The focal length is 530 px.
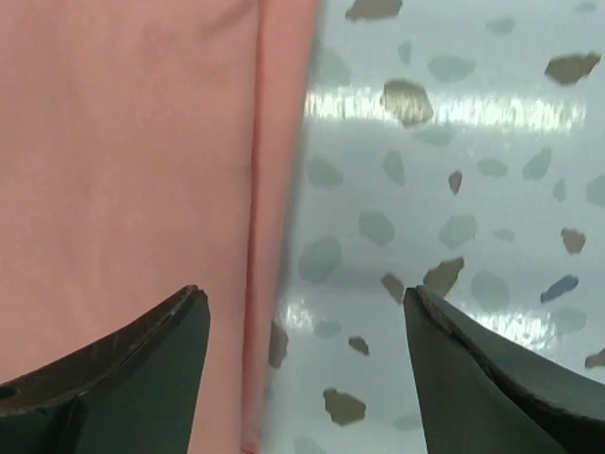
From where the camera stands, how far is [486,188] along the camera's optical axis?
20.4 centimetres

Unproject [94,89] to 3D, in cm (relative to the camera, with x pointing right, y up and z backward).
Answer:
(-7.8, 5.2, -19.8)

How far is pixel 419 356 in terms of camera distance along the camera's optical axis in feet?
0.43

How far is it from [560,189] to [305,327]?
114mm

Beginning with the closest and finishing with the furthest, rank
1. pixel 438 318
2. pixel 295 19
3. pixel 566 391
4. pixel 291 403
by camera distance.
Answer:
pixel 566 391
pixel 438 318
pixel 295 19
pixel 291 403

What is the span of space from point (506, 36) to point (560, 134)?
0.04m

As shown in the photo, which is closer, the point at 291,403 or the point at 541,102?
the point at 541,102

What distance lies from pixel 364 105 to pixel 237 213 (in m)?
0.07

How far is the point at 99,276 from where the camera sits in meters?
0.21

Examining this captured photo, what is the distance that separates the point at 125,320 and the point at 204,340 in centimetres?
8.5

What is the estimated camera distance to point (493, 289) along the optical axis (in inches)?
8.25

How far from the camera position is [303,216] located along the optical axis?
211 mm

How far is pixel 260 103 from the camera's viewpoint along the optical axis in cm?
19.9

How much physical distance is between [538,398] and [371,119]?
149 mm

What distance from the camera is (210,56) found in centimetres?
19.5

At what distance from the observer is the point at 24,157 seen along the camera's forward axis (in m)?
0.20

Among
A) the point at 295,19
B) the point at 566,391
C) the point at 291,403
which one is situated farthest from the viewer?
the point at 291,403

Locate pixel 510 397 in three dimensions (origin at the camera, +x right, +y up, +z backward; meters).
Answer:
(0.029, -0.024, -0.073)

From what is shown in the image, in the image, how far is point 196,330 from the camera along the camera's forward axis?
134 millimetres

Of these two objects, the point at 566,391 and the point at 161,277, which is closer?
the point at 566,391

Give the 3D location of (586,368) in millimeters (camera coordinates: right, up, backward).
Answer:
(116, -58, -211)

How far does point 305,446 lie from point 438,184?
4.91 inches

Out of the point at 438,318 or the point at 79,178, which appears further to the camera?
the point at 79,178
